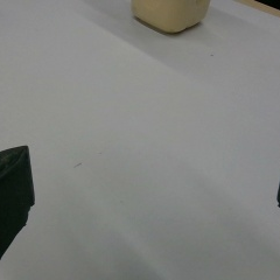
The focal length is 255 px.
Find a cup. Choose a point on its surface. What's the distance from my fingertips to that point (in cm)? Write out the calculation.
Where the fingertips would meet: pixel (153, 154), depth ≈ 11.2 cm
Cup: pixel (169, 13), depth ≈ 29.2 cm
Ahead = object depth - fingertip depth = 29.2 - 11.2 = 18.0 cm
Right of the fingertips ≈ 3.3 cm
Down from the fingertips ≈ -15.2 cm
Straight-line distance = √(ahead² + right² + down²) = √(18.0² + 3.3² + (-15.2)²) = 23.8 cm
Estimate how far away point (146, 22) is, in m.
0.33
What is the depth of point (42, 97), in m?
0.23
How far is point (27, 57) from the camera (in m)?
0.26
